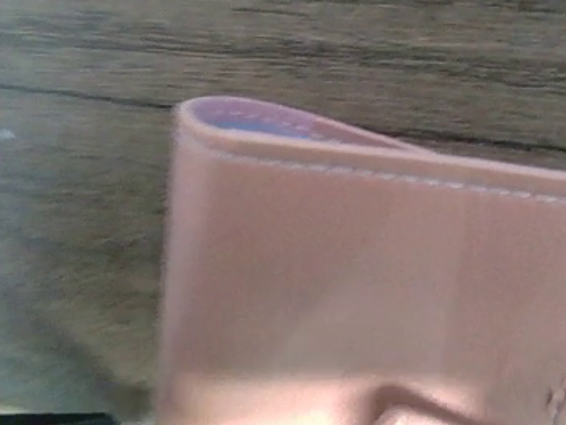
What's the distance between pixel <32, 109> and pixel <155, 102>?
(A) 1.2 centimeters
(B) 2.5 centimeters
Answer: B
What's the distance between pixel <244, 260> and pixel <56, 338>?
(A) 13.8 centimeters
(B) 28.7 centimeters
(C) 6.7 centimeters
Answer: C
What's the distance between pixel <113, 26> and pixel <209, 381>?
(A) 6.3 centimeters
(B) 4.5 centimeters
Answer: A
